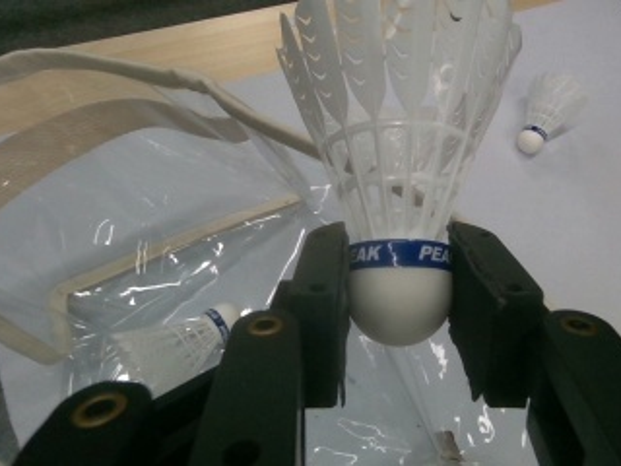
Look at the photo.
Query: Say the white shuttlecock at (557, 98) is blown rightward. Does it drift toward the edge or the middle of the image?
Result: the edge
Query: Which direction, left or right, is a sideways-moving arm going if it passes over the feathered shuttlecock at (163, 352) before the white shuttlecock at (557, 98)?
Result: right
